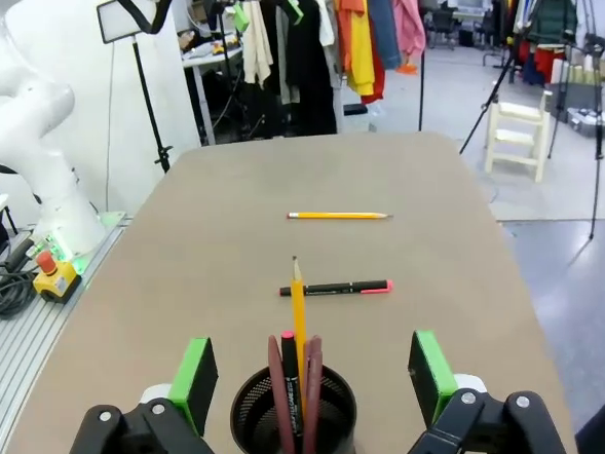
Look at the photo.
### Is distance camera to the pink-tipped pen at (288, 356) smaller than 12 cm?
no

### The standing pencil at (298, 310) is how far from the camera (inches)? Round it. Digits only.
9

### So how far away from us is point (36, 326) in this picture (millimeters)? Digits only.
614

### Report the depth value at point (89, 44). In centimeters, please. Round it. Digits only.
126

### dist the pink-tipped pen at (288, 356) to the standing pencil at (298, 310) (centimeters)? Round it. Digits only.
4

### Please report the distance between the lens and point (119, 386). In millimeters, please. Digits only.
354

